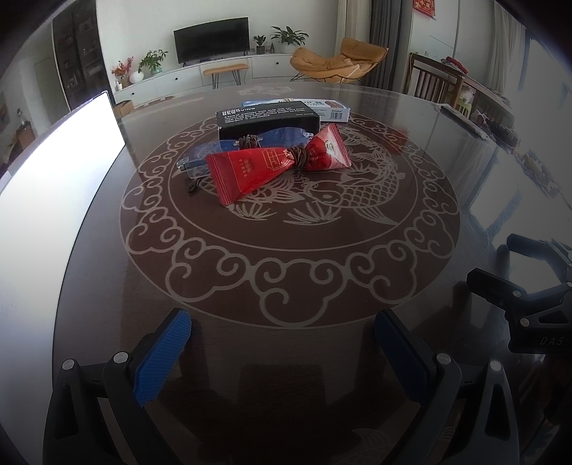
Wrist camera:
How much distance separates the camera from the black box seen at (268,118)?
Around 18.8 cm.
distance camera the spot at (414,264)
Around 13.5 cm.
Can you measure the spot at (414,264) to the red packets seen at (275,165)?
Around 12.7 cm.
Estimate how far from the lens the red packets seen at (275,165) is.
Around 16.1 cm.
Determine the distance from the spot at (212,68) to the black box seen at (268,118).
Around 261.1 cm.
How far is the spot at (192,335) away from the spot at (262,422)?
Around 6.1 cm.
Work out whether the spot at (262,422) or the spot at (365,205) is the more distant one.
The spot at (365,205).
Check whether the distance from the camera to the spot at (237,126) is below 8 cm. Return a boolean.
False
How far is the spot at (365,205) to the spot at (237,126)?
Around 13.7 cm.
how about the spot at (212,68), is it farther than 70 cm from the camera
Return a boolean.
True
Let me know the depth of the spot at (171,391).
Around 9.0 cm.
